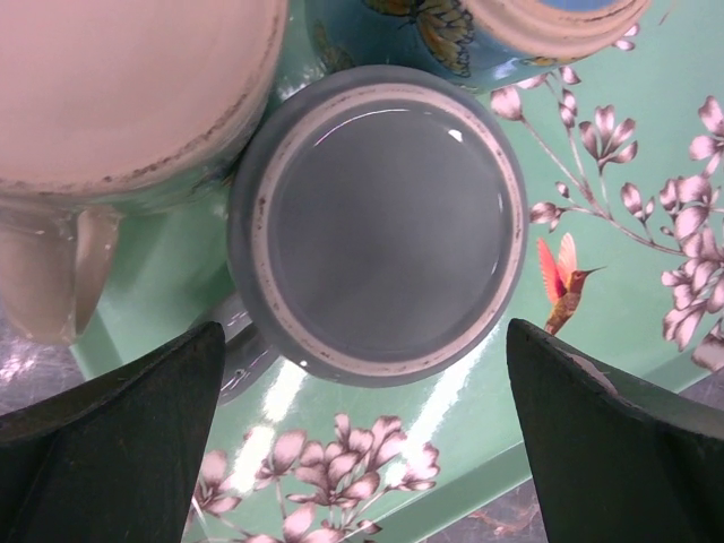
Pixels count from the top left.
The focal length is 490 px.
Q: What depth would a depth sensor at the camera report for pixel (341, 177) (centimeters)? Return JSON.
A: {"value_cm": 14.3}
Q: How far into the scene is pixel (691, 55), counting from the camera (centimeters)? Return JSON.
A: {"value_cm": 28.6}
Q: Need depth of the large cream stoneware mug at (76, 79) from the camera. (in centimeters) Return JSON.
A: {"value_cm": 7.4}
Q: Estimate the camera's range to the blue butterfly-patterned mug at (427, 34). (in centimeters) Return JSON.
A: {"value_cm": 14.1}
